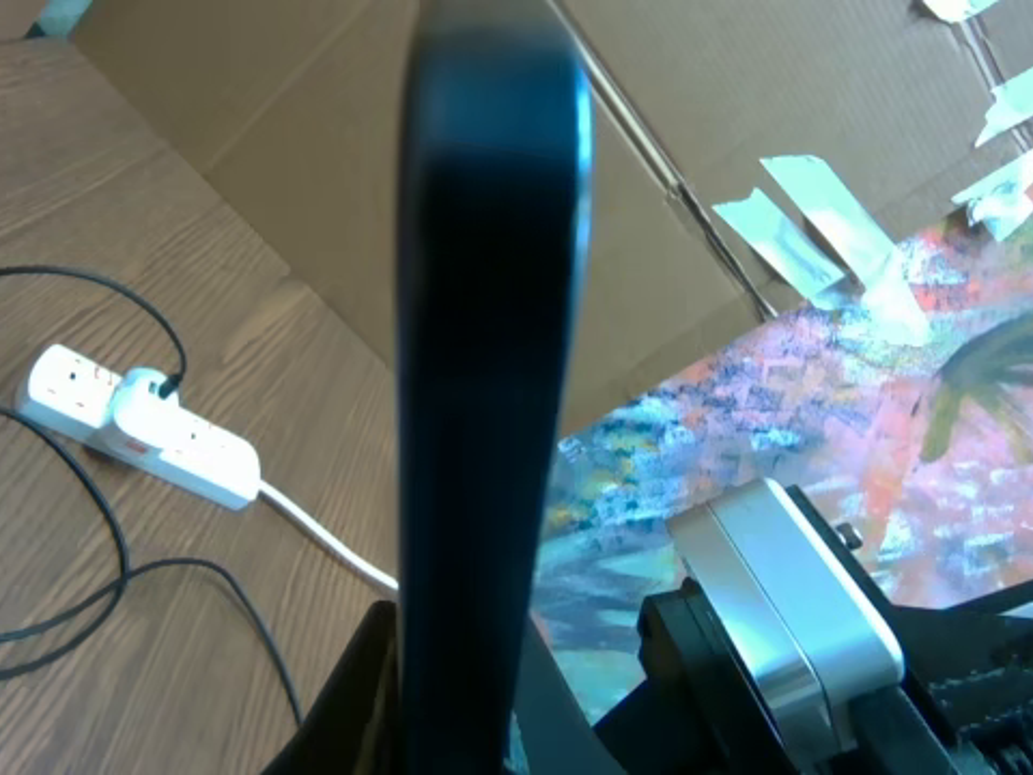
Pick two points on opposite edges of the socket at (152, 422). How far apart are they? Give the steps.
Real size ~ 19.9 cm
Endpoints: (34, 370), (258, 469)
Size in pixels = sqrt((258 - 34)**2 + (469 - 370)**2) = 245 px
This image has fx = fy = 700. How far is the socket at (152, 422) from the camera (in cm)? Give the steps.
Distance from the camera = focal length * real size / size in pixels = 700 * 19.9 / 245 = 56.9 cm
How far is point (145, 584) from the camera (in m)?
0.511
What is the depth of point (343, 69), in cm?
79.9
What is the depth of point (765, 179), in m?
0.810
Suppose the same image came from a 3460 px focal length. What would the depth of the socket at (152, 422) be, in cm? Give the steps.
Distance from the camera = focal length * real size / size in pixels = 3460 * 19.9 / 245 = 281.0 cm
